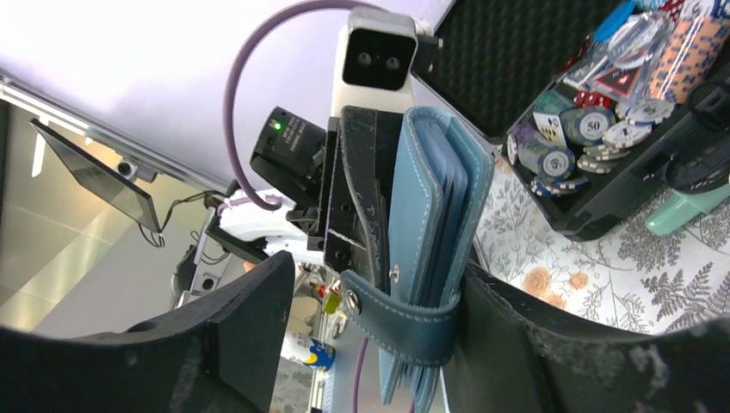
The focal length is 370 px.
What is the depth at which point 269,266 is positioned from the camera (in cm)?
12.2

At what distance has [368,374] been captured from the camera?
68.7 cm

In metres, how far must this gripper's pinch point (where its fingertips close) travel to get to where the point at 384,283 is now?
0.025

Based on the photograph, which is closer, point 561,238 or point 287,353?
point 561,238

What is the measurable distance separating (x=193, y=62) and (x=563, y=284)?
68.1 cm

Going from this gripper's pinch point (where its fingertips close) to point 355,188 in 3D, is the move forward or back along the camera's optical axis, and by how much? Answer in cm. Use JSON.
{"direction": "forward", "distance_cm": 5.3}

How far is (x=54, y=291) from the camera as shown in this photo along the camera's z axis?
322.0 cm

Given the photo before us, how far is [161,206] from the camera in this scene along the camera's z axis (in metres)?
0.840

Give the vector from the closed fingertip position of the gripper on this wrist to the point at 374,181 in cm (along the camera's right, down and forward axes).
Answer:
(0.4, -3.5, 5.6)

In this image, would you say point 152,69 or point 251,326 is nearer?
point 251,326

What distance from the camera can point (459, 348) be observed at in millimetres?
119

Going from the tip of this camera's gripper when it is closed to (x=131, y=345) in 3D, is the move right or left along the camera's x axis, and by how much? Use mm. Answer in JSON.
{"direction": "left", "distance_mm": 31}

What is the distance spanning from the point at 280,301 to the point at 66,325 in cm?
233.3

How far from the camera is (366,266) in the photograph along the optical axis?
7.60 inches

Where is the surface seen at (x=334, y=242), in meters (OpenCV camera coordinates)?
(-0.021, 0.019, 0.227)

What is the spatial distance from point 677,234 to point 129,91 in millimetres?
846

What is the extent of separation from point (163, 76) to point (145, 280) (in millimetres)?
1858

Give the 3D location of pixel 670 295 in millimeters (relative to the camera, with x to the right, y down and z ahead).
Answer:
(255, 72, 311)

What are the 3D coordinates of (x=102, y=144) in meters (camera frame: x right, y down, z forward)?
(-0.529, -0.132, 0.731)

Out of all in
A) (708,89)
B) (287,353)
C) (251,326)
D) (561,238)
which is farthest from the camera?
(287,353)

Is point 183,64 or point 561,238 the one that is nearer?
point 561,238

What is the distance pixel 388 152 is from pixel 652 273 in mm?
282

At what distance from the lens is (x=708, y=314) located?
11.14 inches

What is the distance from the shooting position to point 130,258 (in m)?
2.206

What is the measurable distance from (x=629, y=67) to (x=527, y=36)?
0.185 m

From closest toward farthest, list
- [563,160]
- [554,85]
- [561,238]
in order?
[563,160], [561,238], [554,85]

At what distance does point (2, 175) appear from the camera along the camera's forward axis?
252.7 centimetres
